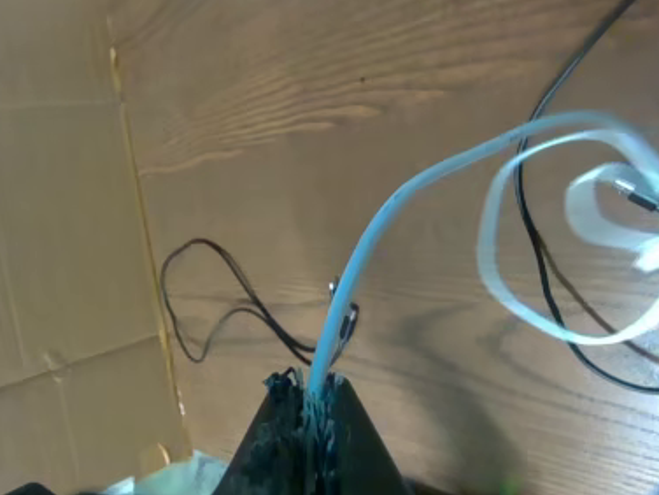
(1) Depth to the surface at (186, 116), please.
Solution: 76.0 cm
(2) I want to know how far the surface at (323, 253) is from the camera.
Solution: 62.3 cm
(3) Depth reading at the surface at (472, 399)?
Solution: 52.4 cm
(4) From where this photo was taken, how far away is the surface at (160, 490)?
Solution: 92.5 cm
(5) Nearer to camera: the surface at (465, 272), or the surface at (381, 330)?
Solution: The surface at (465, 272)
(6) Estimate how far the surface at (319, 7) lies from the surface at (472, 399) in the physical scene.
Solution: 39.9 cm
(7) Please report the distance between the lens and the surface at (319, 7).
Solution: 55.5 cm
